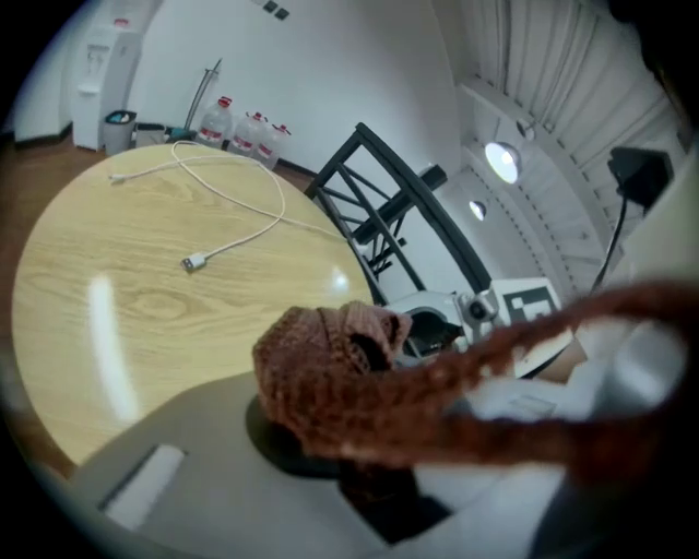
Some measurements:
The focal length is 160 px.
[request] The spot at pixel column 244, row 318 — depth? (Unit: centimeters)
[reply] That's 16.3 centimeters.
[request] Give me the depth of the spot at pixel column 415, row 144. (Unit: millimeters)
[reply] It's roughly 2201 millimeters from the lens.
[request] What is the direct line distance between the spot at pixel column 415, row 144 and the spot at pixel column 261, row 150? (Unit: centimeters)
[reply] Best guess: 235.5 centimeters.
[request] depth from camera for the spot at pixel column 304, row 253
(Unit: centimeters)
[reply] Estimated at 28.8 centimeters.
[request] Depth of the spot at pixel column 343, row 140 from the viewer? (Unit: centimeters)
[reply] 168.9 centimeters from the camera.
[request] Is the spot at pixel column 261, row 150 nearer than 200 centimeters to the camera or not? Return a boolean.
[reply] true
